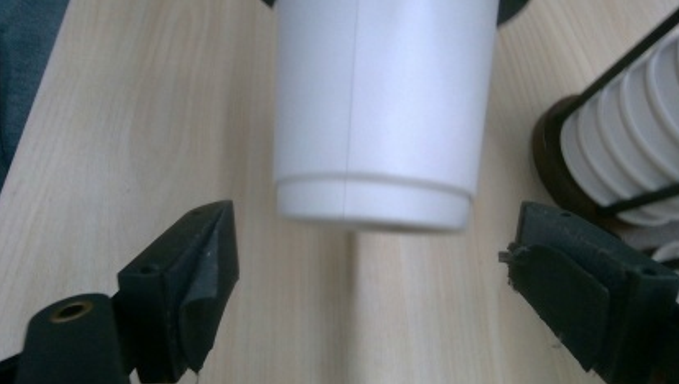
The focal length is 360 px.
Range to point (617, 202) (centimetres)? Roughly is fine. Estimated at 19 cm.
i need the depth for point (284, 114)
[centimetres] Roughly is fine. That's 10 cm.
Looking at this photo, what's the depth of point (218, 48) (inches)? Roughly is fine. Looks like 8 in.
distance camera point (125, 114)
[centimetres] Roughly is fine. Somewhere near 18 cm.
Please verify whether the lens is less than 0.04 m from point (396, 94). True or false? false
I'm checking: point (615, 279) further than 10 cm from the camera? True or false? false
